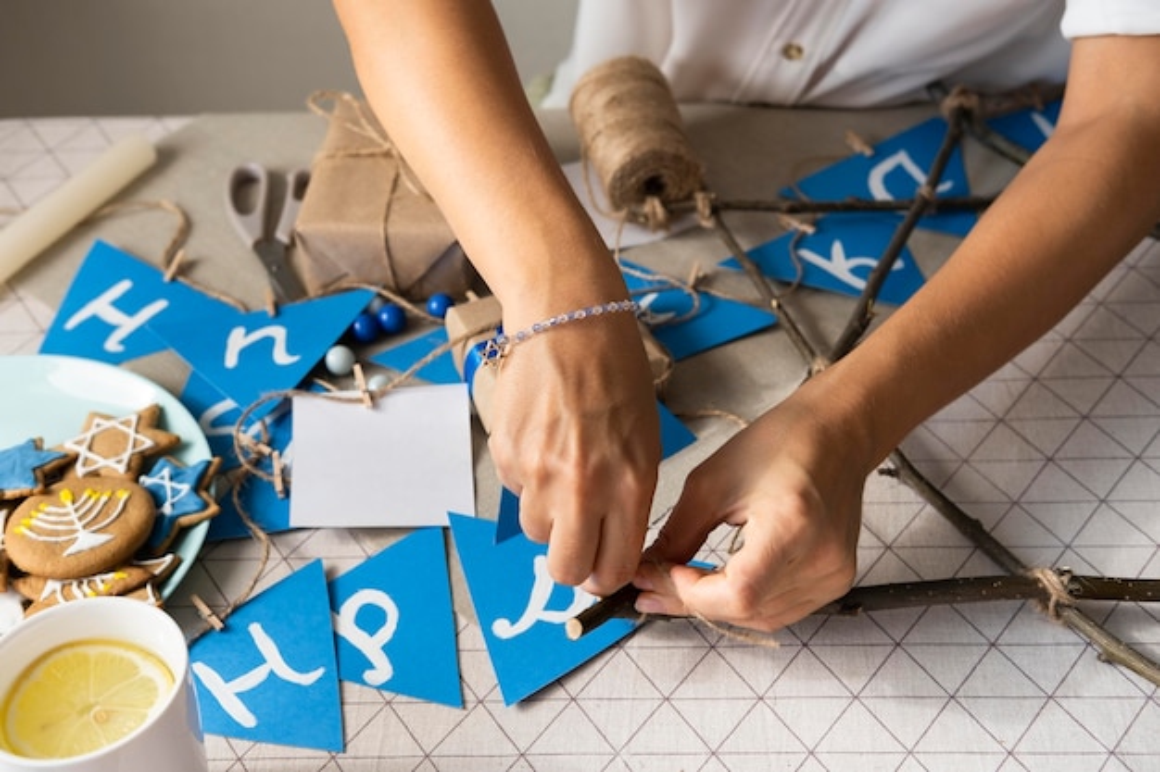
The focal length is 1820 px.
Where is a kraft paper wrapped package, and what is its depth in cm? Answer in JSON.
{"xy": [484, 328], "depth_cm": 81.8}
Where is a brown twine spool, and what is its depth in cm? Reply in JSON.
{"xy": [634, 137], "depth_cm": 88.7}
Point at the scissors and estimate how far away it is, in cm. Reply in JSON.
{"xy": [260, 226], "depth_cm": 90.9}
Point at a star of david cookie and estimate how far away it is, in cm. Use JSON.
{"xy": [95, 584], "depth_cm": 74.1}
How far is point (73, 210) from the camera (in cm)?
91.8
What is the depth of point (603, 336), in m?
0.717
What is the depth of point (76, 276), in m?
0.891
